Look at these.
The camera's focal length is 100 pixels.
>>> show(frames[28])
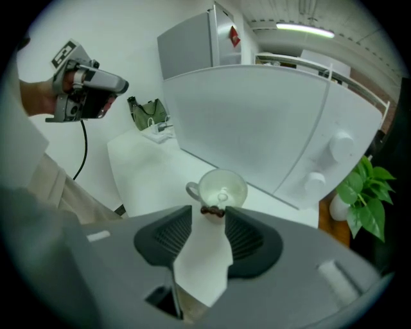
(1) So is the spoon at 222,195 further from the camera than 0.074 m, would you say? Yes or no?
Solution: yes
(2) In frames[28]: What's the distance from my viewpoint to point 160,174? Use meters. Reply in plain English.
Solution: Depth: 0.302 m.
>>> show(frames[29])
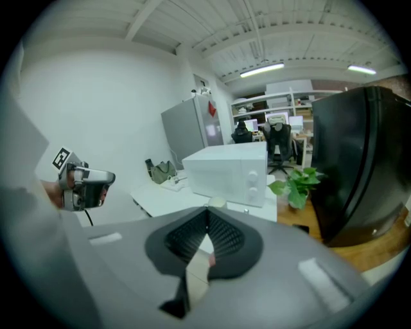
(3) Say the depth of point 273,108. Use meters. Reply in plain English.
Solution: 2.347 m, roughly.
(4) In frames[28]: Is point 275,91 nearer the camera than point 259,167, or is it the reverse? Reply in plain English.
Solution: That would be point 275,91.
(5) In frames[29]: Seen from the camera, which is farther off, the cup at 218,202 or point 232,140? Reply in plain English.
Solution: Point 232,140 is the farther one.
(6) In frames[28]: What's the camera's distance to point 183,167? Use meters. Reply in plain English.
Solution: Somewhere near 0.316 m.
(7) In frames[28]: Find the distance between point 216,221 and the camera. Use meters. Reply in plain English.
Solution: Maybe 0.191 m.
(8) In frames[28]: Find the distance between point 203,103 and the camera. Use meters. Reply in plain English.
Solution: It's roughly 0.188 m from the lens.
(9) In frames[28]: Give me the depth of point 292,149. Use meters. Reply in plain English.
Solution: It's roughly 0.125 m from the lens.
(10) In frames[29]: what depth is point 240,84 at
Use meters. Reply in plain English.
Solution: About 2.949 m.
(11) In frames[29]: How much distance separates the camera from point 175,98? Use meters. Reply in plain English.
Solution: Point 175,98 sits about 1.295 m away.
